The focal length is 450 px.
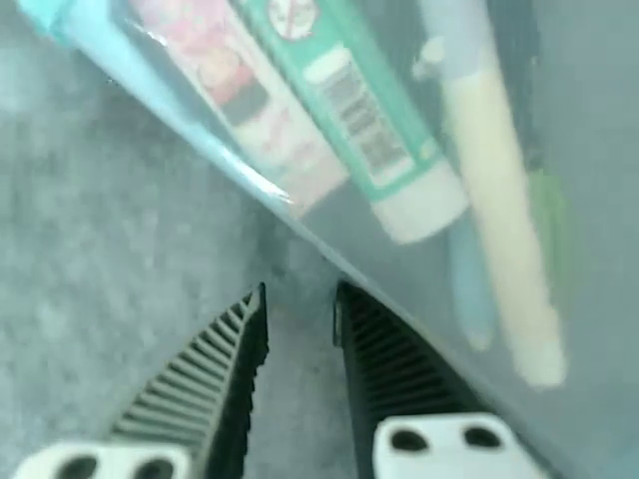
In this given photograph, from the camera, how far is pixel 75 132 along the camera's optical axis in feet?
0.395

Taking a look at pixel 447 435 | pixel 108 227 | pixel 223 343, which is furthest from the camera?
pixel 108 227

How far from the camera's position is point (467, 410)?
80mm

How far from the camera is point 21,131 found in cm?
11.9

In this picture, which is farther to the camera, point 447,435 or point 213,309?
point 213,309

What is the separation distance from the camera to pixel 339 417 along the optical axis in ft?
0.453

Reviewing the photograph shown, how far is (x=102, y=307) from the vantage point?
0.131 metres

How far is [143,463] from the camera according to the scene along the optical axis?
0.071 metres

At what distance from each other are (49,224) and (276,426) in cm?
8.8

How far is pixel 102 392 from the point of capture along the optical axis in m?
0.138

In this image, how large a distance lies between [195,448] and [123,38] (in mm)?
98

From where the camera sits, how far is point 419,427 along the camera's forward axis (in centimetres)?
7.6

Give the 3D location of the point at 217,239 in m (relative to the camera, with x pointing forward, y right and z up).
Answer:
(0.128, -0.029, 0.001)

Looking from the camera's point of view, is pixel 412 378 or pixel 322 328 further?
pixel 322 328

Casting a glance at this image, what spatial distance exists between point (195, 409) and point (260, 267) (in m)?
0.051

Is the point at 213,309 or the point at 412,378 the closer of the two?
the point at 412,378

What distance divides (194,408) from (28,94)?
9.2 centimetres

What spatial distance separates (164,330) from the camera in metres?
0.133

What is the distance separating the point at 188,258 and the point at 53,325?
0.148ft

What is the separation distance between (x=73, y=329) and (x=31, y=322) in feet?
0.040

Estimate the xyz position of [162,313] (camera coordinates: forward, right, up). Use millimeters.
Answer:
(132, -46, -20)

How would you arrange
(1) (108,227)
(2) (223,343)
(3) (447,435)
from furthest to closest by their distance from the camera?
(1) (108,227) > (2) (223,343) > (3) (447,435)

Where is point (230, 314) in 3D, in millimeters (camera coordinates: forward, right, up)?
(112, -22, -18)
